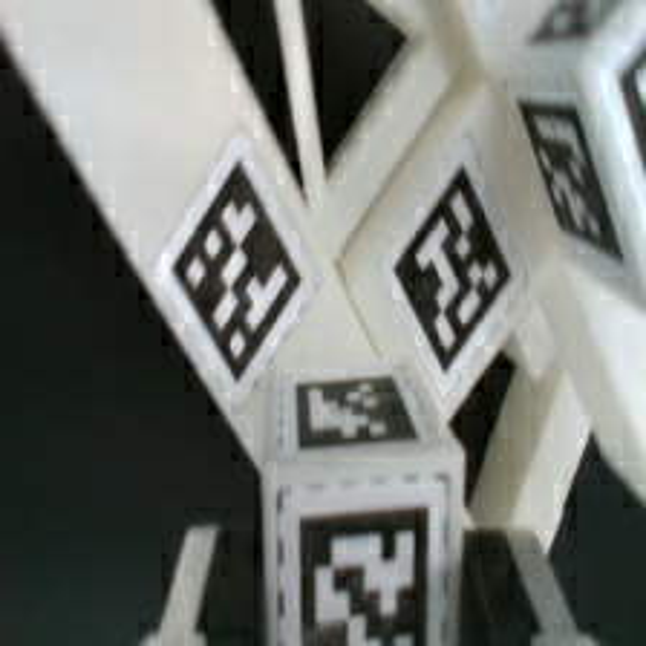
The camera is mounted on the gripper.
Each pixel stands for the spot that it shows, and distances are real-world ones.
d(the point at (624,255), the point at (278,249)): 6.5 cm
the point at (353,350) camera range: 10.3 cm
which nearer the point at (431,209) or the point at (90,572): the point at (431,209)
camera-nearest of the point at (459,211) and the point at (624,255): the point at (624,255)
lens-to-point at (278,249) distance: 9.8 cm
